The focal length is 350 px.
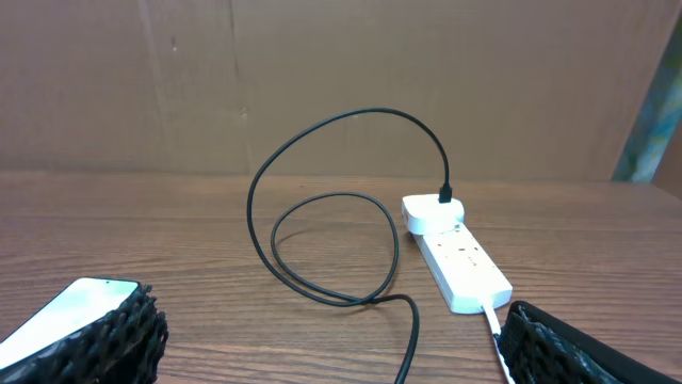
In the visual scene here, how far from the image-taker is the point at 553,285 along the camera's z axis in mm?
373

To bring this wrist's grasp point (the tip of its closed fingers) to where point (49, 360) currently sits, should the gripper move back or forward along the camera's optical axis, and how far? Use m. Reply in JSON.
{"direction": "back", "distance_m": 0.034}

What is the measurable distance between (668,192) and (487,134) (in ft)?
1.054

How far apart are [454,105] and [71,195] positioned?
2.119 feet

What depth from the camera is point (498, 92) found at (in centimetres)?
56.5

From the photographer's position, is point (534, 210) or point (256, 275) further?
point (534, 210)

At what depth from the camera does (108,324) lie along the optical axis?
0.074 metres

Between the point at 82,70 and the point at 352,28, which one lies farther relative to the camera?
the point at 82,70

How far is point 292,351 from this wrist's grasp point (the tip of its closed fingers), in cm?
23.1

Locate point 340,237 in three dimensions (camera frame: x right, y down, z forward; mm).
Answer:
(3, 61, 456)

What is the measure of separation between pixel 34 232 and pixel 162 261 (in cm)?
21.1

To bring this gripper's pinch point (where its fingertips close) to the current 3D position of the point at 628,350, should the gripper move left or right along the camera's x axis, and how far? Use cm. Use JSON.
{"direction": "right", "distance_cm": 25.4}

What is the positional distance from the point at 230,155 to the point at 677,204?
29.31 inches

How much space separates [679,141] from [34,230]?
100.0cm

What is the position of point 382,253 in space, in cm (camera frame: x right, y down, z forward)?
(5.4, 7.7, 42.5)

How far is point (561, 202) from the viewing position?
54.8 cm

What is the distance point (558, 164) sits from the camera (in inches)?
24.24

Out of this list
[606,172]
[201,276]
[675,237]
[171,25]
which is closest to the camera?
[201,276]

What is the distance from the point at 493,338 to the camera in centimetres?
31.0

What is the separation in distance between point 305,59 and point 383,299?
0.392 m

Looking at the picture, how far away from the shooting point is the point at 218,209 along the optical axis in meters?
0.520

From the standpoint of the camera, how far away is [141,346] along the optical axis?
8.2 cm

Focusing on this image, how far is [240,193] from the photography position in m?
0.570

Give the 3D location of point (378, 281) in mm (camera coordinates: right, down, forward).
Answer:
(45, 99, 381)

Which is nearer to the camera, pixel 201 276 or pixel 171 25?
pixel 201 276

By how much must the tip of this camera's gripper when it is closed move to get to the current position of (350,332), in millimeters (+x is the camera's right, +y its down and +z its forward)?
(11, 95, 222)

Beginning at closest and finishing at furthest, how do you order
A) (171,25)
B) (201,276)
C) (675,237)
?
1. (201,276)
2. (675,237)
3. (171,25)
